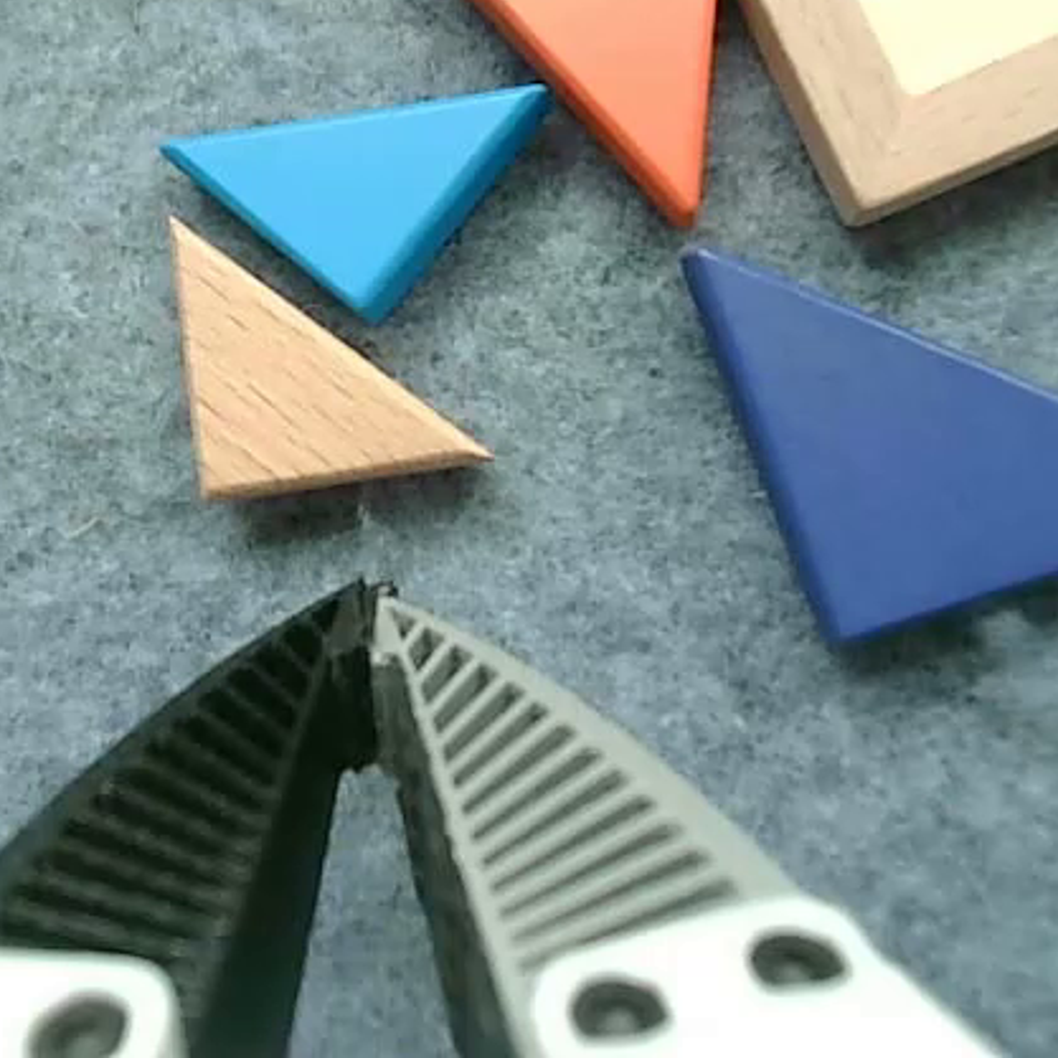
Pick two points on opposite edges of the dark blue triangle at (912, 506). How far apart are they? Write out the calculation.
Physical span ≈ 3.2 cm
Endpoints: (857, 640), (973, 362)
Span in the image = √((973 − 857)² + (640 − 362)²) = 301 px
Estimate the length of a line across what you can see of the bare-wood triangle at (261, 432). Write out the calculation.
Physical span ≈ 2.4 cm
Endpoints: (214, 496), (334, 333)
Span in the image = √((334 − 214)² + (496 − 333)²) = 202 px
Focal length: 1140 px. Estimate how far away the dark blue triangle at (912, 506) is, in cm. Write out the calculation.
Depth = focal length × physical span ÷ span in the image = 1140 × 3.2 ÷ 301 = 12.1 cm
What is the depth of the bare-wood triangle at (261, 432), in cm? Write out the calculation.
Depth = focal length × physical span ÷ span in the image = 1140 × 2.4 ÷ 202 = 13.5 cm
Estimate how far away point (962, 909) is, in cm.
12.6
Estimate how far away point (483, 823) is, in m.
0.089
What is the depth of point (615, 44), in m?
0.131
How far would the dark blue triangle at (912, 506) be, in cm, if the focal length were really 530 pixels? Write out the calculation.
Depth = focal length × physical span ÷ span in the image = 530 × 3.2 ÷ 301 = 5.6 cm
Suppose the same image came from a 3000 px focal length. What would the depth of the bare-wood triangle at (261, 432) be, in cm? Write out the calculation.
Depth = focal length × physical span ÷ span in the image = 3000 × 2.4 ÷ 202 = 35.6 cm
